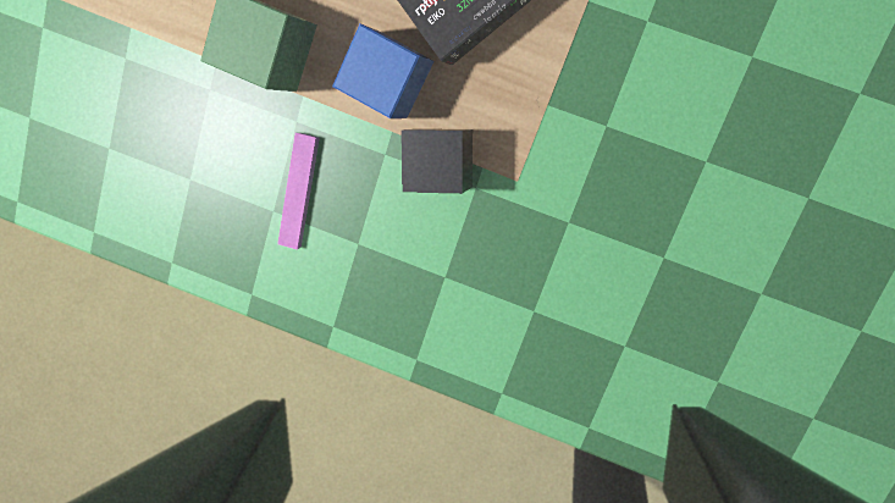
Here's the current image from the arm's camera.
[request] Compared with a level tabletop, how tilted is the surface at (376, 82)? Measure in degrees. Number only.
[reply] 0
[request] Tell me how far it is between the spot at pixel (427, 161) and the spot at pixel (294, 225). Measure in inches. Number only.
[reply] 4
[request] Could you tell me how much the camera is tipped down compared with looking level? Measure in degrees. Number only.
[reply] 74
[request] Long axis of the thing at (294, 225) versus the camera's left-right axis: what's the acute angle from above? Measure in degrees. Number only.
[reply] 77
